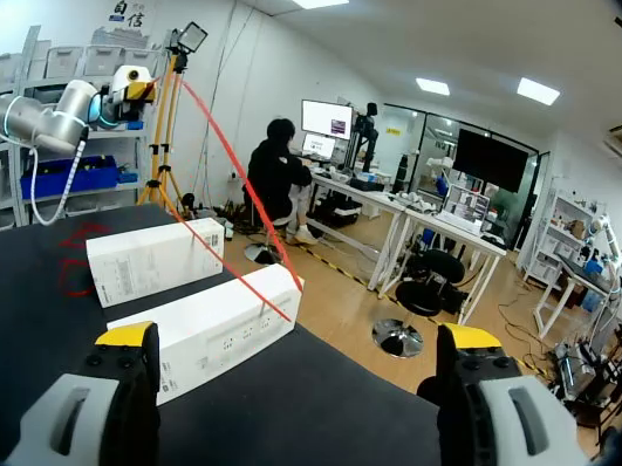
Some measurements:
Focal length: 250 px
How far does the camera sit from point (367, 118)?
295 cm
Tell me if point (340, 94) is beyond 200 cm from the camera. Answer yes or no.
Yes
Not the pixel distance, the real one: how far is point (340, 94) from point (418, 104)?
215 cm
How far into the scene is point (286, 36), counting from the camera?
257 cm
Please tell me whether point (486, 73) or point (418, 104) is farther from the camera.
Point (418, 104)
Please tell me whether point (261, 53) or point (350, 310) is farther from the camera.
Point (261, 53)
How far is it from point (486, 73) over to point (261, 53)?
297 cm
